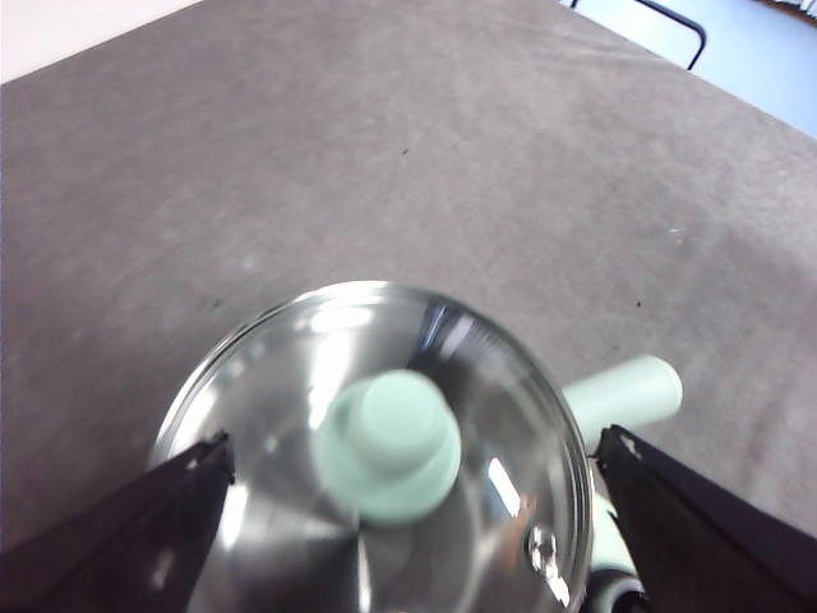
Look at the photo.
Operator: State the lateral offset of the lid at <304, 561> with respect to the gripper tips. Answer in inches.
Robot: 1.5 inches left
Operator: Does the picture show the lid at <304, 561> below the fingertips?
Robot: yes
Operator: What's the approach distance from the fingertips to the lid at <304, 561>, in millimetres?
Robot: 39 millimetres
